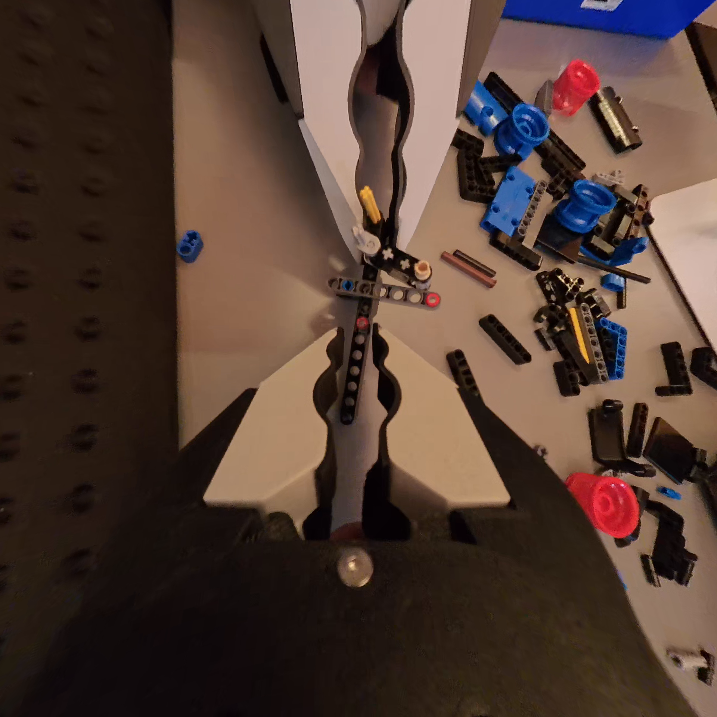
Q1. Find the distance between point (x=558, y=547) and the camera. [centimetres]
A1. 5.6 cm

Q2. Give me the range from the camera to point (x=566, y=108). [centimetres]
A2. 24.6 cm

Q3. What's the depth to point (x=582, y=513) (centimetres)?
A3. 6.1 cm

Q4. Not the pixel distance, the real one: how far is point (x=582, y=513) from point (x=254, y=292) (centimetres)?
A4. 15.8 cm

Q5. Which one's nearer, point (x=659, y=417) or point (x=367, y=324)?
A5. point (x=367, y=324)

